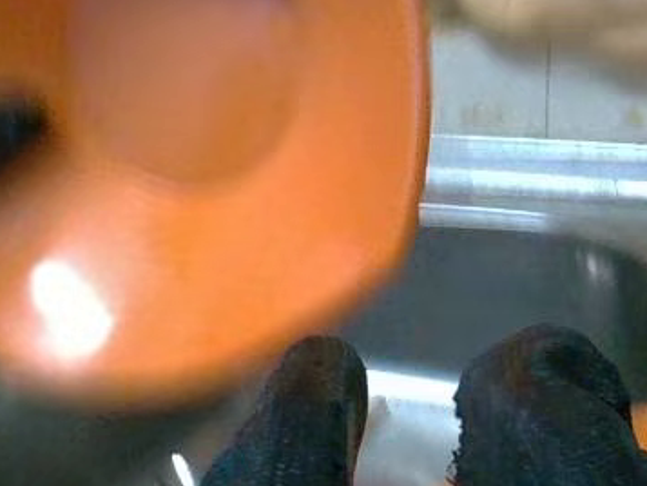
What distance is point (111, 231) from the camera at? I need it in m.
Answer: 0.277
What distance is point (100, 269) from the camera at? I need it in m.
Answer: 0.269
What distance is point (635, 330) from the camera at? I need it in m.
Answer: 0.407
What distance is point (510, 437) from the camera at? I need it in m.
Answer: 0.072
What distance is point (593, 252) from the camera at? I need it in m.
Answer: 0.443
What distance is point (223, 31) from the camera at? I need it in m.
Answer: 0.266
